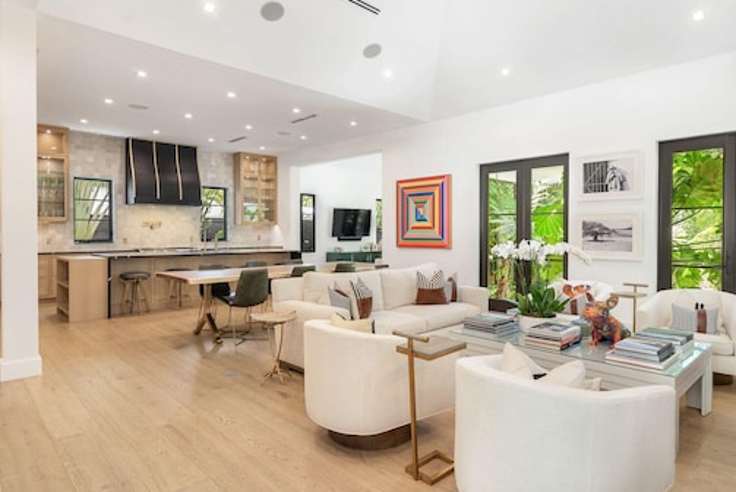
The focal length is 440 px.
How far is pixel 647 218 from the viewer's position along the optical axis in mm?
5206

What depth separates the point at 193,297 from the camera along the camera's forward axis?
8081 millimetres

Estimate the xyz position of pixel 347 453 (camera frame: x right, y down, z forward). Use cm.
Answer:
(-12, 125, 272)

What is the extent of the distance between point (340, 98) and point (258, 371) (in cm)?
379

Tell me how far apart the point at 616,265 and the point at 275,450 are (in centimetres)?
469

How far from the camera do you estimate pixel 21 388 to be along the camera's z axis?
3.86m

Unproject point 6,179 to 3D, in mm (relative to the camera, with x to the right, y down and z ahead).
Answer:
(-3126, -581, 3976)

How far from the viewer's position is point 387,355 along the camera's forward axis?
8.46 feet

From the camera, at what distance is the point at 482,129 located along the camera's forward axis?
6.84 meters

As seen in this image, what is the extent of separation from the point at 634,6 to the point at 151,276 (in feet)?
25.0

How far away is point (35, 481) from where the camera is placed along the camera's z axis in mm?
2481

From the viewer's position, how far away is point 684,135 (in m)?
4.90

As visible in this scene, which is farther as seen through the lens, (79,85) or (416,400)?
(79,85)

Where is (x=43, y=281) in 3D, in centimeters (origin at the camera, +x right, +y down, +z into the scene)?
(-578, 63, 820)

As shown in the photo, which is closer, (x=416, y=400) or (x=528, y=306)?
(x=416, y=400)

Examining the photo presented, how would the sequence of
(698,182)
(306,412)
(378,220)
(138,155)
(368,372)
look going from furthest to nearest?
(378,220)
(138,155)
(698,182)
(306,412)
(368,372)

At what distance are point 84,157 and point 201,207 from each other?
7.84 ft

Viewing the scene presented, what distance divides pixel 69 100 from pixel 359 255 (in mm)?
7468

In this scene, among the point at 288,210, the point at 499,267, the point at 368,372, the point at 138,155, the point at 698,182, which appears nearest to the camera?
the point at 368,372

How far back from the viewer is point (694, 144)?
4.93 m

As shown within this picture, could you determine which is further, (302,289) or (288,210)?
(288,210)

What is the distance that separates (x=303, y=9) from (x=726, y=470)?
5.20 meters

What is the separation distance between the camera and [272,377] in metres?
4.13
